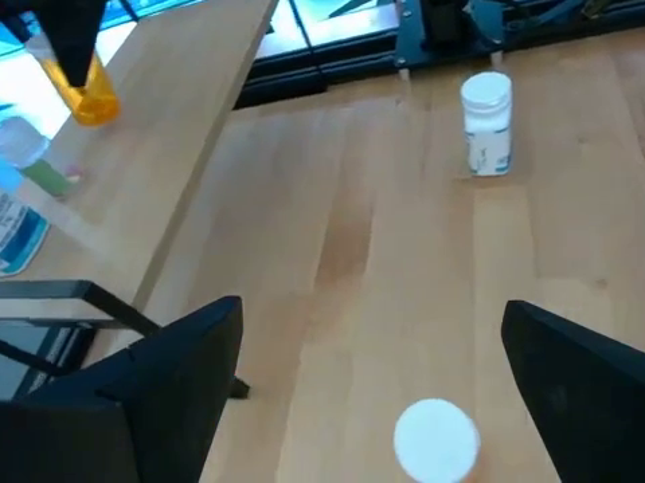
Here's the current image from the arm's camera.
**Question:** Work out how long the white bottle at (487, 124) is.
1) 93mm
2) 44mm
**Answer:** 1

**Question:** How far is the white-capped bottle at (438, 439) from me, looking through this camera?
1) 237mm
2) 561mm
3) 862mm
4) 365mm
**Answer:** 1

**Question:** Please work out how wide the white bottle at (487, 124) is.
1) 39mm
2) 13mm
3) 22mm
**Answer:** 1

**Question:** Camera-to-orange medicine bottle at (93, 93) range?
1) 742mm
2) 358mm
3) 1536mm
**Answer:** 2

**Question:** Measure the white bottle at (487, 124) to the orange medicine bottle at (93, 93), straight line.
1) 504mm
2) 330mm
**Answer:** 2

